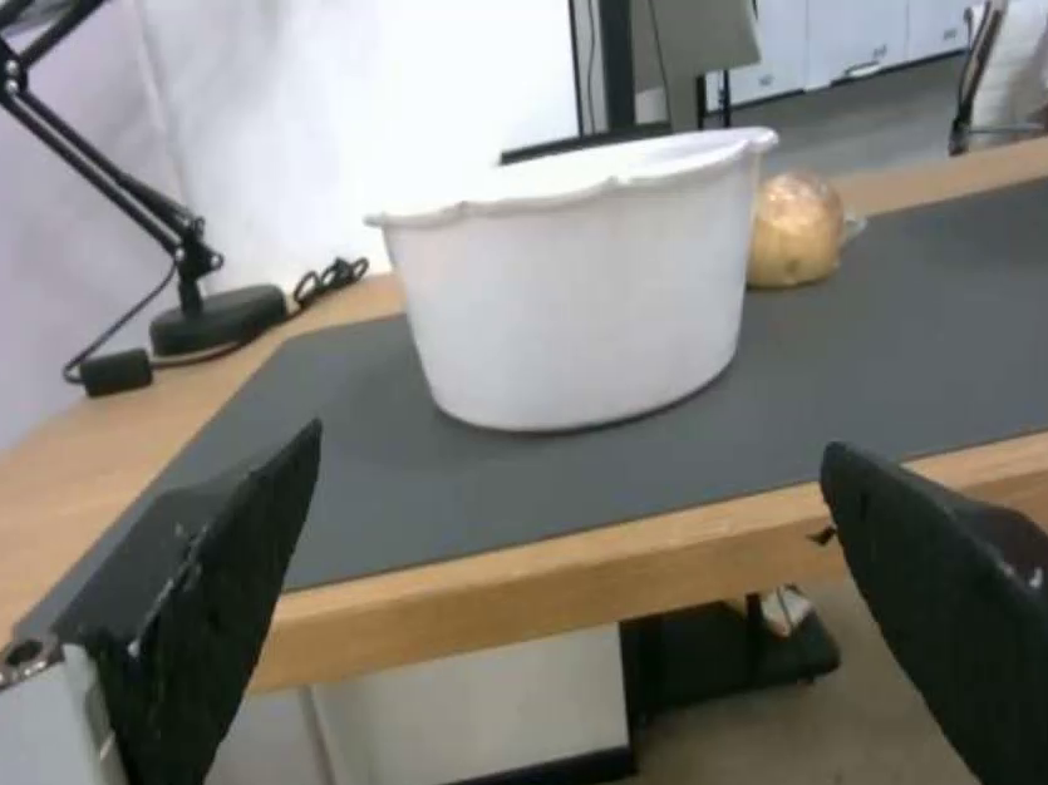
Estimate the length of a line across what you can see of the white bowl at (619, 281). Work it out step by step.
Actual span ≈ 18.4 cm
Endpoints: (409, 323), (746, 256)
Apparent span = √((746 − 409)² + (323 − 256)²) = 344 px
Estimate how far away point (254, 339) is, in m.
0.638
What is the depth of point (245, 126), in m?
0.792
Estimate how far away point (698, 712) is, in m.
1.250
